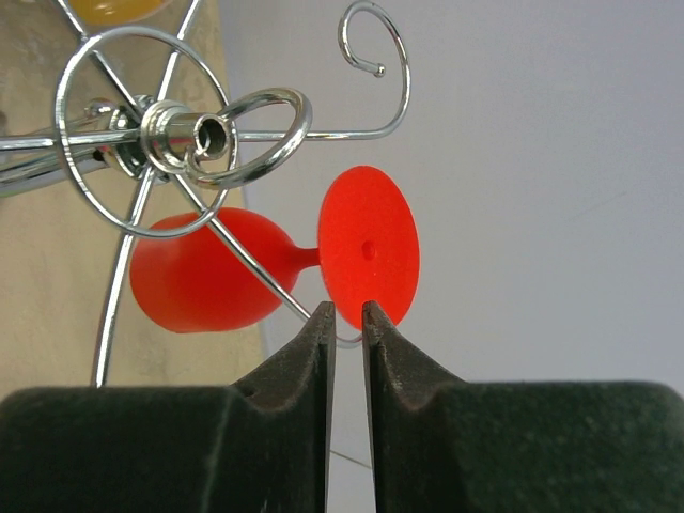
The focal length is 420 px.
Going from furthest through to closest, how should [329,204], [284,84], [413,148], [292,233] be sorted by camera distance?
[292,233] > [284,84] > [413,148] > [329,204]

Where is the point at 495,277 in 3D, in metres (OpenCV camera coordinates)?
(0.158, 0.016, 0.452)

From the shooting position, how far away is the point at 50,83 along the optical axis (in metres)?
0.36

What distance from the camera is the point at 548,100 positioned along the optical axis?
0.37m

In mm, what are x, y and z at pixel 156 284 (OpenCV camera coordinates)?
(-107, 13, 232)

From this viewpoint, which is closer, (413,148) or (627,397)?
(627,397)

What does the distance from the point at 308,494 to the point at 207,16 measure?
1.825 feet

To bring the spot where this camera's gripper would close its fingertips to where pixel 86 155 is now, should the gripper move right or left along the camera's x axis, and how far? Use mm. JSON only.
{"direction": "left", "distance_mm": 72}

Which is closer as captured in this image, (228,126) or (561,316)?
(228,126)

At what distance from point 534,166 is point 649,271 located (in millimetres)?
139

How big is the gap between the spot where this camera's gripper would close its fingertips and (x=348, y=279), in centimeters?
2.8

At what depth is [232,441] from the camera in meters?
0.04

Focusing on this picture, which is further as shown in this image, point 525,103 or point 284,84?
point 284,84

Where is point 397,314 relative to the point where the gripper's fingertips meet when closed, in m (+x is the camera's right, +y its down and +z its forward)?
(0.023, 0.009, 0.045)

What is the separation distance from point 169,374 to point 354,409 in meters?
0.27

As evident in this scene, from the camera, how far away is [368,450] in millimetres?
650

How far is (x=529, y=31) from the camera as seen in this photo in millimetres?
364

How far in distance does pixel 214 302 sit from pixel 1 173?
0.12 meters

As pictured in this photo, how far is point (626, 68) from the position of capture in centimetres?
33.8

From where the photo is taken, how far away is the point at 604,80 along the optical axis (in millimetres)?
348

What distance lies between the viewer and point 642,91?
0.34 meters

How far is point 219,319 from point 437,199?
11.74 inches

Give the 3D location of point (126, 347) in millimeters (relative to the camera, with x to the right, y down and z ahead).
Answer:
(-244, 94, 456)

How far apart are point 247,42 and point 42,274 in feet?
1.14

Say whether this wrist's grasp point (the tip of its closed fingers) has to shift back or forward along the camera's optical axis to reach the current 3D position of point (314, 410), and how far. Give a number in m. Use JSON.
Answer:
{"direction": "back", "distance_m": 0.073}

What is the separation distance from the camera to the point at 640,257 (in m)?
0.37

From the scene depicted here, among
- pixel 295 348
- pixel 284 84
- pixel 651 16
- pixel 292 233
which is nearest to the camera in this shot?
pixel 295 348
